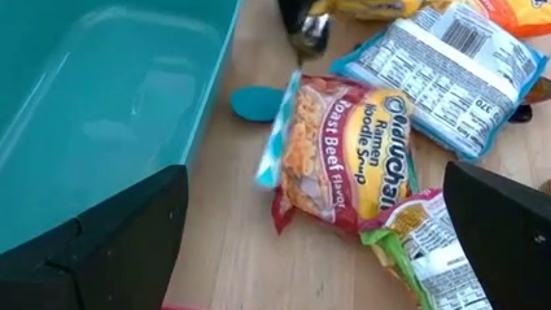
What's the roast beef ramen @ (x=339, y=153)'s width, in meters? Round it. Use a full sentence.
The roast beef ramen @ (x=339, y=153) is approximately 0.10 m in width.
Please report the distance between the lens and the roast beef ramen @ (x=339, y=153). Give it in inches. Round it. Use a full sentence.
Looking through the camera, the roast beef ramen @ (x=339, y=153) is about 12 in away.
